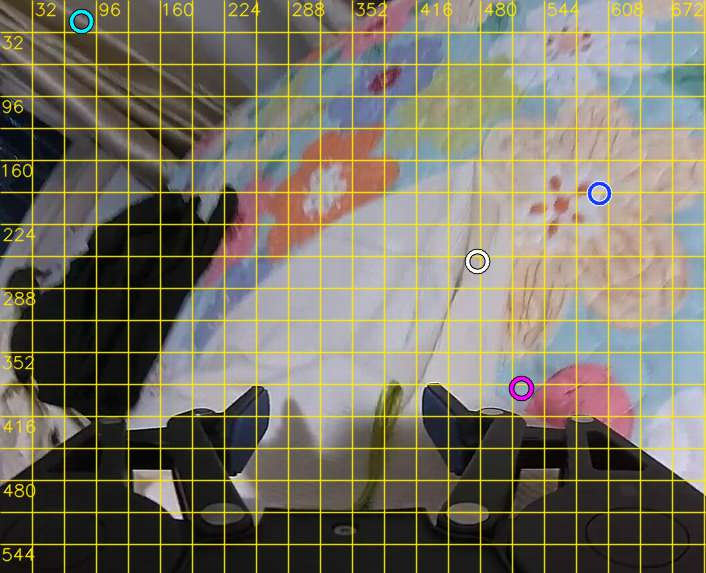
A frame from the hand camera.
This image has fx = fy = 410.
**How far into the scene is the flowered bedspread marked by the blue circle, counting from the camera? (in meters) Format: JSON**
{"value_m": 0.168}

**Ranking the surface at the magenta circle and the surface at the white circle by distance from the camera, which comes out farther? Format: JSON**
{"value": "surface at the white circle"}

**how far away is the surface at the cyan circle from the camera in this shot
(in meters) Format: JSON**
{"value_m": 0.912}

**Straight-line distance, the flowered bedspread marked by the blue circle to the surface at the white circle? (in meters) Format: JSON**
{"value_m": 0.072}

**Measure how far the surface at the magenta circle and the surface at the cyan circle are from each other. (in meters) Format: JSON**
{"value_m": 1.517}

